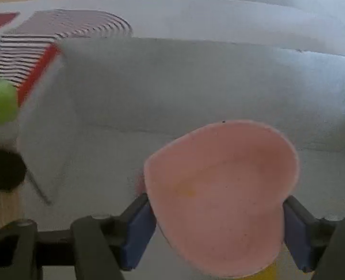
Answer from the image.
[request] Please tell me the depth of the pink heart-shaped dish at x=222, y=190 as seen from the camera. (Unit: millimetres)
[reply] It's about 136 millimetres away.
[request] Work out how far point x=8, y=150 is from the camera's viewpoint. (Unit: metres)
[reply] Maybe 0.140 metres.
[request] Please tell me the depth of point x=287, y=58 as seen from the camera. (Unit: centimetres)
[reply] About 24.9 centimetres.
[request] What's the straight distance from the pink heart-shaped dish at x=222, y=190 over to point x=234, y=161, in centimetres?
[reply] 1.4 centimetres
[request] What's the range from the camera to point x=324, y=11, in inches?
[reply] Roughly 43.4 inches from the viewpoint.
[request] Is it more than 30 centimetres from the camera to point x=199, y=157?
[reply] no
